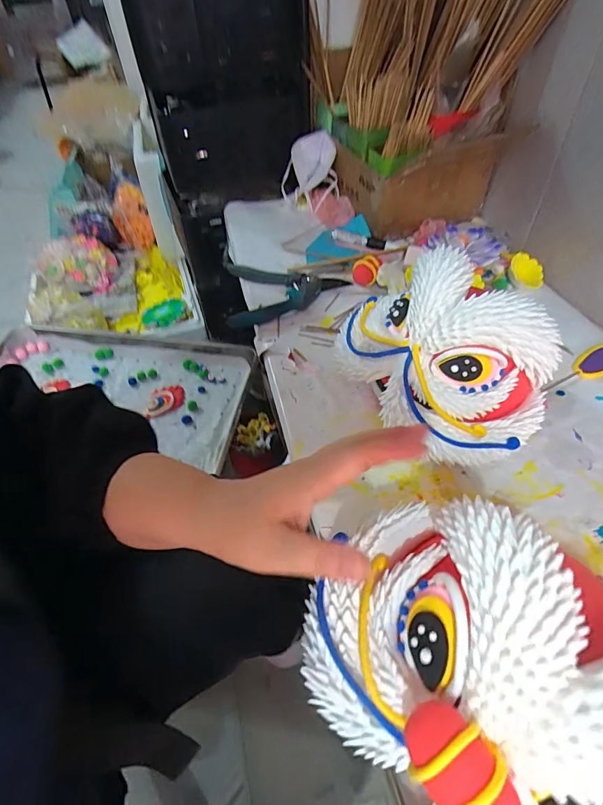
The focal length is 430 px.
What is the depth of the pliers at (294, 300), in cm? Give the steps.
Edges: (226, 268), (349, 284)
True span parallel to the image plane ≈ 17.9 cm
Apparent span = sqrt((349 - 226)^2 + (284 - 268)^2) = 124 px
Depth = focal length * true span / apparent span = 430 * 17.9 / 124 = 62.1 cm
